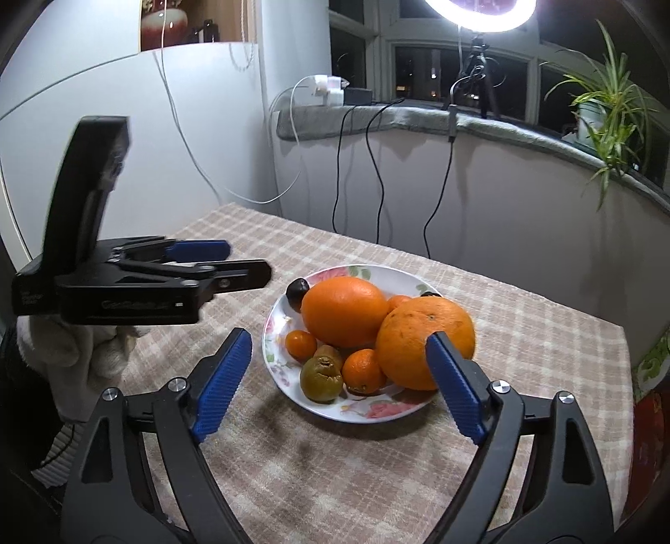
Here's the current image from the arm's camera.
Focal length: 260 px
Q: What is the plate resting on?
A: A table covered with a cloth.
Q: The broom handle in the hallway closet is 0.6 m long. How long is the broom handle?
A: The broom handle is 0.6 m long.
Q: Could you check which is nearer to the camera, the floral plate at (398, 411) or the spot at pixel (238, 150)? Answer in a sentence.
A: Between the floral plate at (398, 411) and the spot at pixel (238, 150), the lens is nearest to the floral plate at (398, 411).
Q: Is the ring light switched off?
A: No, it's lit.
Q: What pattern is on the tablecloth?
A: The tablecloth has a checked pattern.
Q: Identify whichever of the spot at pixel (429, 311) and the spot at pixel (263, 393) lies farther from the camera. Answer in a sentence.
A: Depth comparison of the spot at pixel (429, 311) and the spot at pixel (263, 393): the farther is the spot at pixel (263, 393).
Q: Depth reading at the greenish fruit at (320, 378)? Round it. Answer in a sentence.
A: From where the picture was taken, the greenish fruit at (320, 378) is about 7 in away.
